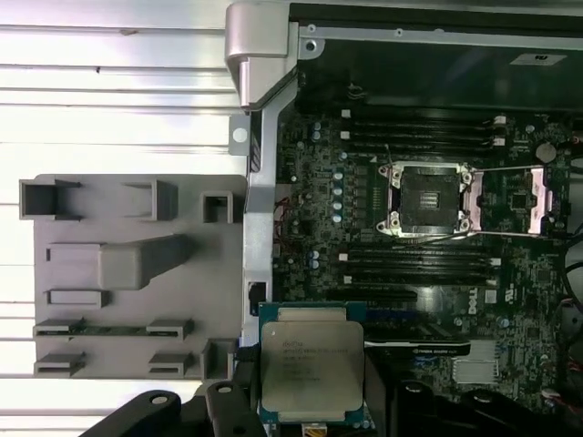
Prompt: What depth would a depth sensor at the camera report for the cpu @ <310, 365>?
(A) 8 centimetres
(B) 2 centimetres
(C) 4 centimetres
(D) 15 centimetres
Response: D

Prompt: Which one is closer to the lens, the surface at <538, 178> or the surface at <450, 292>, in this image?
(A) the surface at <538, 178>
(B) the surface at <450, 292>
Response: A

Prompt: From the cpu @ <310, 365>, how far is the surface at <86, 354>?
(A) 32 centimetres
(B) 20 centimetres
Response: A

